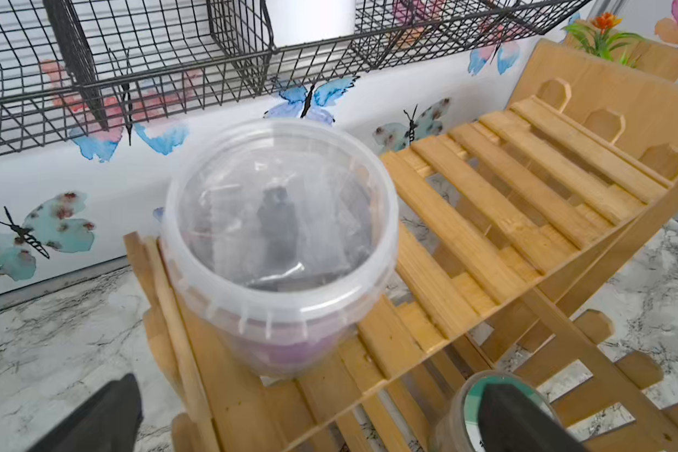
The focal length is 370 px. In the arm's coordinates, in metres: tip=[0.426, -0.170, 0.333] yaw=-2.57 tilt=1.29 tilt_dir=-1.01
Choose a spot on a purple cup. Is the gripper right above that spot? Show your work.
Purple cup: at (277, 243)
Going straight down, the gripper lands at: (301, 447)
Gap right in the image ≈ -0.010 m
Gap up in the image ≈ 0.028 m
Image right, in the arm's axes = (cos(yaw), sin(yaw)) = (cos(-2.57), sin(-2.57)) = (-0.841, -0.541)
Image up, in the arm's axes = (-sin(yaw), cos(yaw)) = (0.541, -0.841)
Move = gap right × image right + gap up × image up = -0.010 × (-0.841, -0.541) + 0.028 × (0.541, -0.841) = (0.024, -0.018) m
Target = tip + move = (0.426, -0.170) + (0.024, -0.018) = (0.450, -0.188) m
Distance to move = √(0.024² + (-0.018)²) = 0.030 m
Lined up (within 0.02 m)? 0.030 ≥ 0.02, so no
